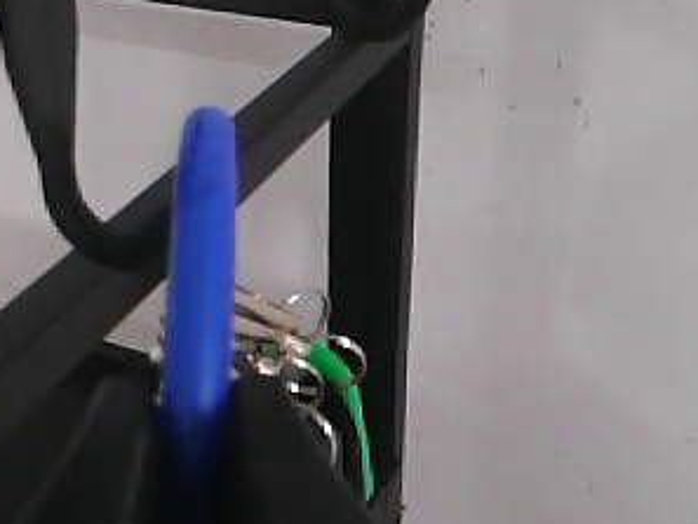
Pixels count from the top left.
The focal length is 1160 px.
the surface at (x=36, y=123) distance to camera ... 139 mm
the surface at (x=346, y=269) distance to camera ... 315 mm
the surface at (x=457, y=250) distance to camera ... 416 mm
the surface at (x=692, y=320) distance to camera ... 397 mm
